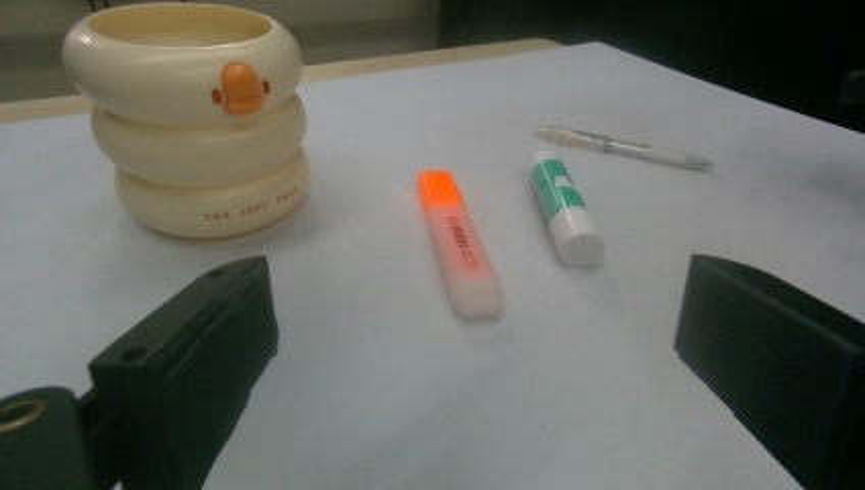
Can the hand, opened 1 cm, get around the orange highlighter?
Answer:
no
Could you figure out which of the pen seen at x=564, y=137 and the orange highlighter is farther away?
Answer:
the pen
